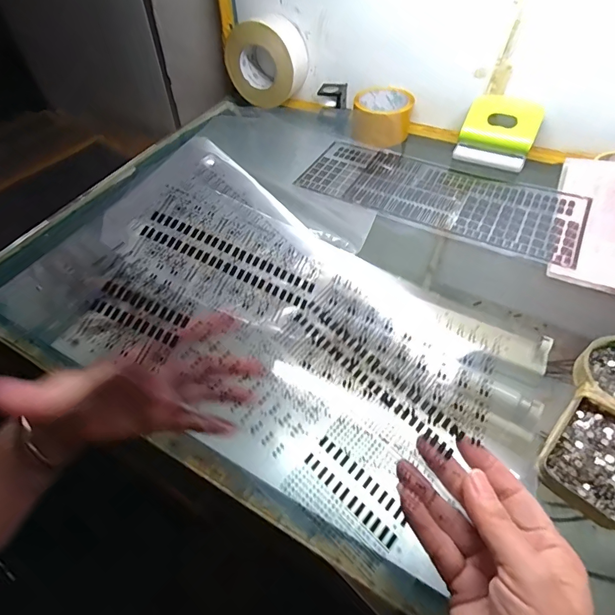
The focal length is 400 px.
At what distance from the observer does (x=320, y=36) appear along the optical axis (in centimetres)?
67.8

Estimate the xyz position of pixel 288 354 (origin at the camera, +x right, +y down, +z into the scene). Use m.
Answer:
(-0.014, 0.033, 0.280)

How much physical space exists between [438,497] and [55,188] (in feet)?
4.246

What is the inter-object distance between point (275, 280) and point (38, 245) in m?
0.424

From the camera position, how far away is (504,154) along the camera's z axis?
2.011 feet

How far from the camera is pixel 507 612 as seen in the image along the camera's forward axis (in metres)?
0.206

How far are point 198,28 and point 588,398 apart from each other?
1034 millimetres

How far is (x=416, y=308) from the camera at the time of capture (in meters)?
0.314

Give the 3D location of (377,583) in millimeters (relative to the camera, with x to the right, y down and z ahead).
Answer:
(48, 194, 297)

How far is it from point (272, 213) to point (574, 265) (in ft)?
1.220

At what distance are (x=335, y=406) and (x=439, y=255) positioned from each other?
2.969ft

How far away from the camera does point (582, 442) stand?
1.125 feet

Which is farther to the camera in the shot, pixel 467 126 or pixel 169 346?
pixel 467 126

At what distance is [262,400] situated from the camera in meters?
0.266

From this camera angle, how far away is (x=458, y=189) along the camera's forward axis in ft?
1.896

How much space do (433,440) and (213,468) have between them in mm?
186

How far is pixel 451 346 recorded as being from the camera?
304 millimetres

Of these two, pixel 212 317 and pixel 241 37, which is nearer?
pixel 212 317

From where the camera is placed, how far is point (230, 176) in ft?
1.050

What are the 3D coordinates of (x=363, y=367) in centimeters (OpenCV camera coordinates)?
(3.8, 4.2, 28.7)

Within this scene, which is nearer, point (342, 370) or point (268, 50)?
point (342, 370)

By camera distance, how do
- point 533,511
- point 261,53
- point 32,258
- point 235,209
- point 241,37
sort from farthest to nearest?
1. point 261,53
2. point 241,37
3. point 32,258
4. point 235,209
5. point 533,511

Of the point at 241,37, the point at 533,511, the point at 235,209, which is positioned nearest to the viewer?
the point at 533,511
